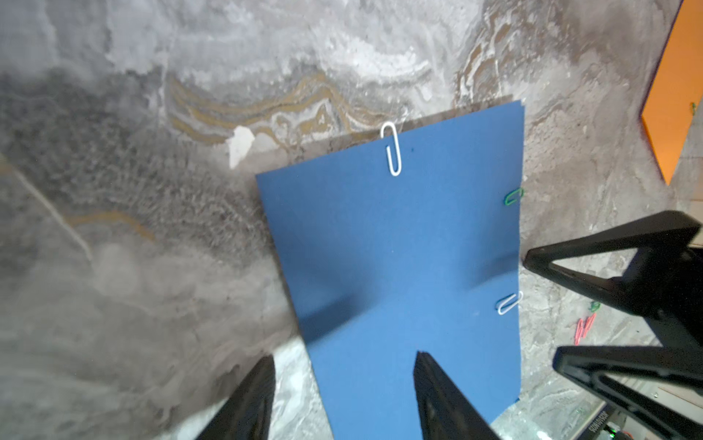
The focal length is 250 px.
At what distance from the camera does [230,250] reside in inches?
3.32

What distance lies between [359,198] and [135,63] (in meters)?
0.078

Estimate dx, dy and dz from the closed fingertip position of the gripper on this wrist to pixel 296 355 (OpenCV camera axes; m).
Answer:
(-0.021, 0.001, 0.008)

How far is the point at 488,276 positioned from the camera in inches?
6.05

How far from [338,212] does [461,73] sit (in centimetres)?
8.8

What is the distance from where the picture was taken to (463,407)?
0.067 metres

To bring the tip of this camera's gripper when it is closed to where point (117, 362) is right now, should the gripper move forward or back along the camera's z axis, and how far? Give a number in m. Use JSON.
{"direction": "back", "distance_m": 0.020}

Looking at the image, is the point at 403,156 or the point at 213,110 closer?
the point at 213,110

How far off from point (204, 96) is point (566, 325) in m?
0.319

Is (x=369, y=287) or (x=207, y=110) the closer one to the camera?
(x=207, y=110)

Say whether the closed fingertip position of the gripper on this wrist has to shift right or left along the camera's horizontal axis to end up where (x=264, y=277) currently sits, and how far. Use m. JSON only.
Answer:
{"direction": "left", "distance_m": 0.030}

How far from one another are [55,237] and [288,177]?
0.207 ft

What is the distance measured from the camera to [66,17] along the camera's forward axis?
5.9cm

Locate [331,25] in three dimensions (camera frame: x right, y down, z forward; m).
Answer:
(-0.005, -0.066, 0.086)

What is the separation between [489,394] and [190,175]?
22.8 centimetres

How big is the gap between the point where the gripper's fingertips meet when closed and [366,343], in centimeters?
2.4

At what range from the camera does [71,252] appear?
0.066m

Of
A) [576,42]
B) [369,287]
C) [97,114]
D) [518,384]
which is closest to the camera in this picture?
[97,114]

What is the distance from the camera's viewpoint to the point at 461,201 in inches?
5.11

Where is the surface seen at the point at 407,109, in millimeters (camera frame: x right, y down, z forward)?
(27, -47, 107)

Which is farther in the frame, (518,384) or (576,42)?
(518,384)

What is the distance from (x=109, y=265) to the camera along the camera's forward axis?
0.231 feet

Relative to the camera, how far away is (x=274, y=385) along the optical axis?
0.091m

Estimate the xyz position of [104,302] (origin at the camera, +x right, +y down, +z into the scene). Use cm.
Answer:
(-7.0, 2.1, 7.1)

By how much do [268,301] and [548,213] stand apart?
198 mm

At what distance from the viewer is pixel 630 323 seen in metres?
0.326

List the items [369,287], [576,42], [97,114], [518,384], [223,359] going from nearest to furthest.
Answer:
[97,114], [223,359], [369,287], [576,42], [518,384]
